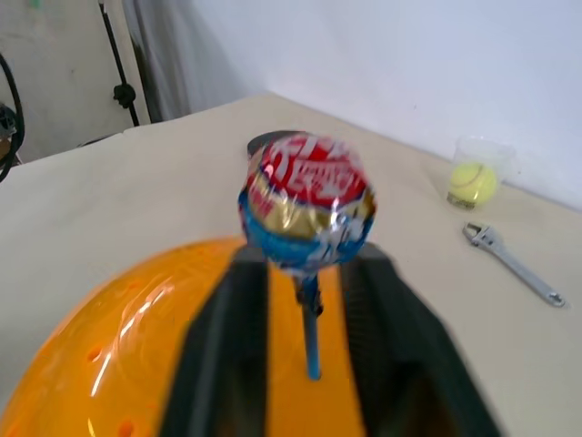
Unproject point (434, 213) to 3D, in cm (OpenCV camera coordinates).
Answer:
(19.0, -0.6, 45.8)

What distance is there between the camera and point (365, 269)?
73 millimetres

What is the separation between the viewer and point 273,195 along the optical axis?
7.4 cm

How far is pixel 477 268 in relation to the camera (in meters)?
0.375

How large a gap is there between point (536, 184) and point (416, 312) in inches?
22.19

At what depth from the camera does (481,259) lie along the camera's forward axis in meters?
0.383

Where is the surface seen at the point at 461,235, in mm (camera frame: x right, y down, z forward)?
(207, 20, 421)

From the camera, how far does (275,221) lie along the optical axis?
2.89 inches

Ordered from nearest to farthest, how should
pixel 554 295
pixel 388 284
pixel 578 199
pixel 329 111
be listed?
pixel 388 284 → pixel 554 295 → pixel 578 199 → pixel 329 111

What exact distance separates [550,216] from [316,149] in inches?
19.69

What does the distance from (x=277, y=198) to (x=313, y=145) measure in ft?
0.053

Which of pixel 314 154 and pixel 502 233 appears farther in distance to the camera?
pixel 502 233

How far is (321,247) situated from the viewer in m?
0.073

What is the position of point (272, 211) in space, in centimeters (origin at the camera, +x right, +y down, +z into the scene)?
(-0.3, -0.1, 7.4)

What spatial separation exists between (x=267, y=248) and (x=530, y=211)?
502 millimetres

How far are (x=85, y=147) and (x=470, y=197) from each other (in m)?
0.640

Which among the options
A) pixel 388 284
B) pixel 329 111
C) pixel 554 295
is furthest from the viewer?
pixel 329 111

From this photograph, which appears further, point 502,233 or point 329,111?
point 329,111

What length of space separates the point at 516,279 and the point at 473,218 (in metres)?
0.110

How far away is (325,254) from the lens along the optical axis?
73 mm

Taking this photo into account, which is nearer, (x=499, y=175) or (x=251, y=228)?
(x=251, y=228)

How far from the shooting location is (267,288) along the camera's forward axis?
77mm

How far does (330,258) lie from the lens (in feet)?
0.243
